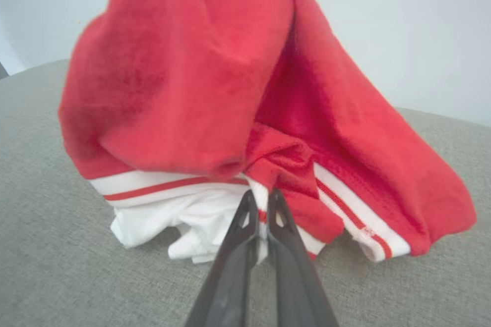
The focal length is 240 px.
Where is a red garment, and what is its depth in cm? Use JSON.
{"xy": [177, 91], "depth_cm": 9.6}
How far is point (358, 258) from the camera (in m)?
0.143
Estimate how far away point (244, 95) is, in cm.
9.6
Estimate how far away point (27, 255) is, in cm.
15.3
